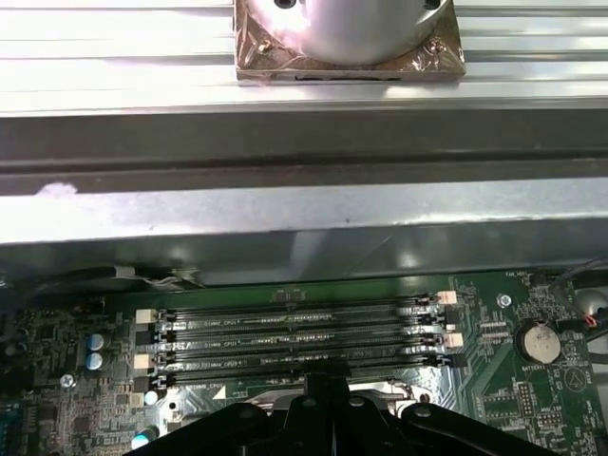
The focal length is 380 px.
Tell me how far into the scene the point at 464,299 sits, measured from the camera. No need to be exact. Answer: roughly 209 millimetres
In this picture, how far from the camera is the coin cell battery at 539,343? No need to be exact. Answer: roughly 199 millimetres
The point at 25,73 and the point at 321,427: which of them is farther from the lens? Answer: the point at 25,73
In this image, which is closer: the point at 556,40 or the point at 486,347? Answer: the point at 486,347
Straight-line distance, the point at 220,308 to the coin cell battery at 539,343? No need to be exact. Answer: roughly 171 millimetres
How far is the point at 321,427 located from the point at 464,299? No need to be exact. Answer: roughly 142 millimetres
